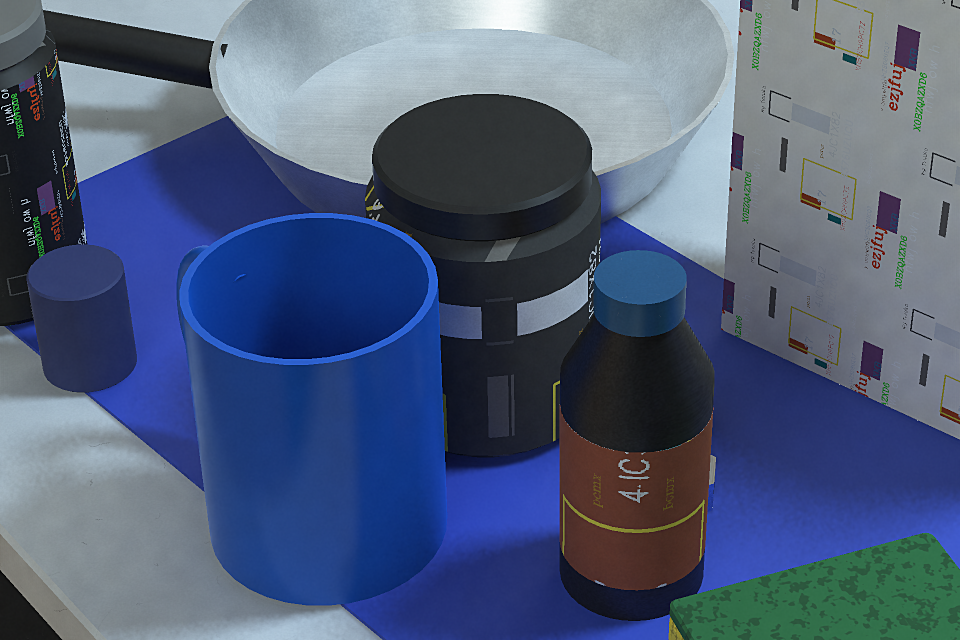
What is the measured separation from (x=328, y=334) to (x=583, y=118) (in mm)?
261

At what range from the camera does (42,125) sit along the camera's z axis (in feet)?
2.79

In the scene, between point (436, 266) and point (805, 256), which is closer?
point (436, 266)

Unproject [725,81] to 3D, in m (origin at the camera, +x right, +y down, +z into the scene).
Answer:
(0.109, -0.106, 0.955)

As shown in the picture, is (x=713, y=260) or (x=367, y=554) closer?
(x=367, y=554)

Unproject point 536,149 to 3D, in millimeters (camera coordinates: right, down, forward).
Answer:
(21, -62, 780)

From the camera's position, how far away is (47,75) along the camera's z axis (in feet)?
2.77

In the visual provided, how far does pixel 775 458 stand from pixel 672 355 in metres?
0.14

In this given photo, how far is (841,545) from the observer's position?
0.78m

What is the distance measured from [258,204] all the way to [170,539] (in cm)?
21.9

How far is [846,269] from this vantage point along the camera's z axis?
2.689 feet

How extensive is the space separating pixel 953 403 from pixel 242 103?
14.11 inches

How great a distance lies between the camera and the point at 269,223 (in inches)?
29.90

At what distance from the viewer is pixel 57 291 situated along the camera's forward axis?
834 mm

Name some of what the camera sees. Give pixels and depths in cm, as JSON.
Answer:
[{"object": "cylinder", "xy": [82, 318], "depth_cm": 83.6}, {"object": "jar", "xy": [496, 254], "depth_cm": 76.0}]

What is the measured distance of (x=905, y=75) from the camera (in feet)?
2.48

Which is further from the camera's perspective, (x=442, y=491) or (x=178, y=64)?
(x=178, y=64)

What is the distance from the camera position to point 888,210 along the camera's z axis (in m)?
0.79
